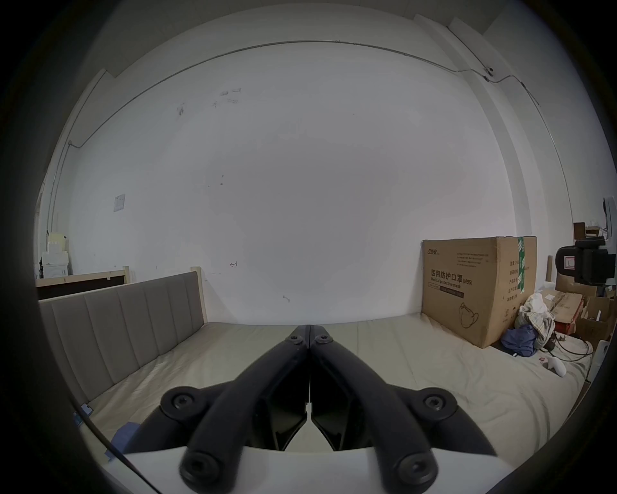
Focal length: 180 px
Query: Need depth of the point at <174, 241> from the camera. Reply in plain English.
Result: As far as I can tell, the point at <174, 241> is 43.6 in from the camera.
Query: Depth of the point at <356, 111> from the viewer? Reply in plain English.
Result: Along the camera's viewing axis, the point at <356, 111> is 43.0 in out.
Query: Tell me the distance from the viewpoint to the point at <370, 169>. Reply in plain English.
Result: The distance between the lens and the point at <370, 169> is 43.0 in.
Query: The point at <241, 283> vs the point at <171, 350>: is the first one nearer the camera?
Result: no
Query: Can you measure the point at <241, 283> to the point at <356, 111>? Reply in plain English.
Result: Taking depth into account, the point at <241, 283> and the point at <356, 111> are 58.4 in apart.
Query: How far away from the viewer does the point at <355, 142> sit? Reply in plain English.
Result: From the lens, the point at <355, 142> is about 43.1 in away.
